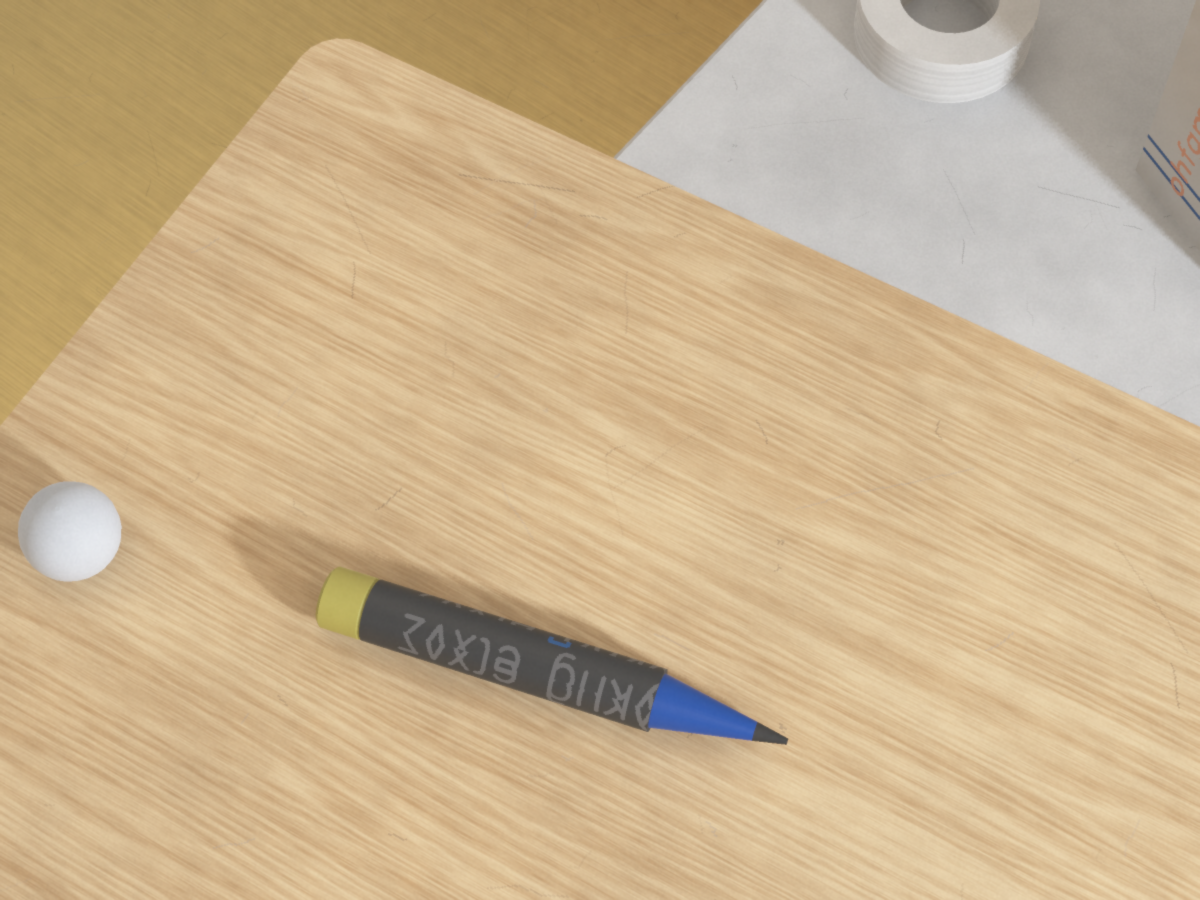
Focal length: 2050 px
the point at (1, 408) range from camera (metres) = 1.622
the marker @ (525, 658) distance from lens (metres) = 0.546
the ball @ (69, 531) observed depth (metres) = 0.556
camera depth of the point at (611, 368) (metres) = 0.608
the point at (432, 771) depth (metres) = 0.550
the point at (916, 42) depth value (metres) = 0.642
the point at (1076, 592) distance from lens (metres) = 0.572
